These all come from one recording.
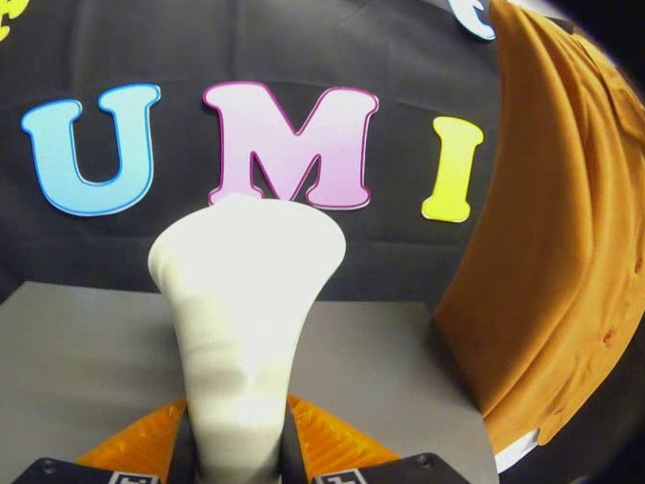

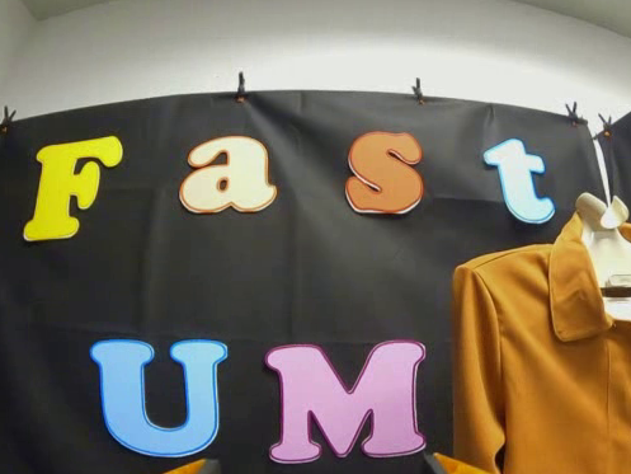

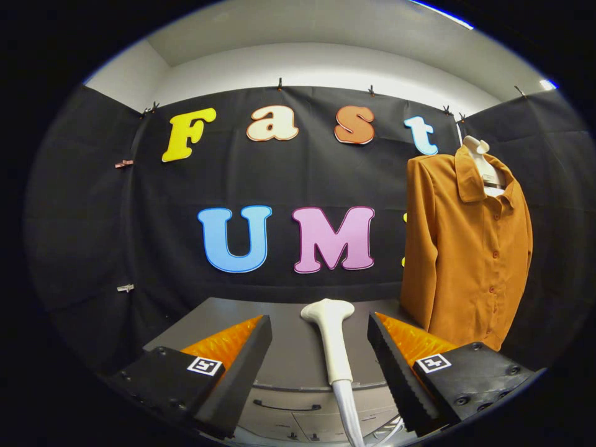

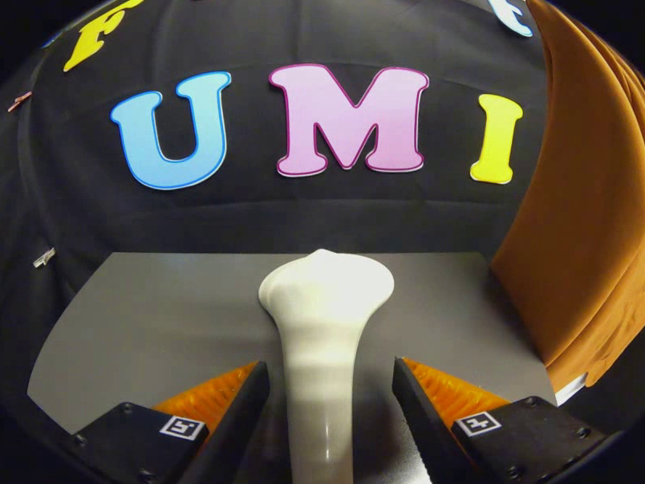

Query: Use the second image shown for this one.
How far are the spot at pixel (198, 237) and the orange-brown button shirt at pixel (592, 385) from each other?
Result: about 86.0 cm
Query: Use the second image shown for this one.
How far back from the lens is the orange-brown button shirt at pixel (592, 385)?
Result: about 35.4 cm
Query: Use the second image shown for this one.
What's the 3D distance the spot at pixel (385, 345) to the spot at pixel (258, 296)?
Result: about 31.3 cm
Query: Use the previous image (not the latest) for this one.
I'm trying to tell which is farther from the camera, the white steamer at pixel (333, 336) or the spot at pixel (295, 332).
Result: the spot at pixel (295, 332)
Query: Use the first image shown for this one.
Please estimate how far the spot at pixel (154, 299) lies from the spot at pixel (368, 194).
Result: about 54.1 cm
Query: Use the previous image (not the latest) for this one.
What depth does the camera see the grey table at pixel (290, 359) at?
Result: about 27.3 cm
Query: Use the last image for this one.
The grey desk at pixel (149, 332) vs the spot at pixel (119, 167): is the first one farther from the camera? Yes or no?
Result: no
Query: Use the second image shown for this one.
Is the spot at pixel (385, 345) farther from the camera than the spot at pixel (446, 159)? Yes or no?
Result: no
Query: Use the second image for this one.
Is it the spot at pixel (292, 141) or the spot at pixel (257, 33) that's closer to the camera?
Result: the spot at pixel (292, 141)
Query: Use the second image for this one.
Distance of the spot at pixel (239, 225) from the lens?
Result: about 97.8 cm
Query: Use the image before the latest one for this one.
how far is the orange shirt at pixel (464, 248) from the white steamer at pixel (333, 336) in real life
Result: about 32.5 cm
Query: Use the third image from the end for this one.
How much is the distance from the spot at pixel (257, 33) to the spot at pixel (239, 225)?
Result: about 119.0 cm
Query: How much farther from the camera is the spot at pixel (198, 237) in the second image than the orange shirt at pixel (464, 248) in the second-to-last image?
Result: 65.3 cm
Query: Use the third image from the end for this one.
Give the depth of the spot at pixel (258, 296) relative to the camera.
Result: about 92.0 cm
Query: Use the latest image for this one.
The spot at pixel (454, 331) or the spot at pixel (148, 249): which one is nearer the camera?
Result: the spot at pixel (454, 331)
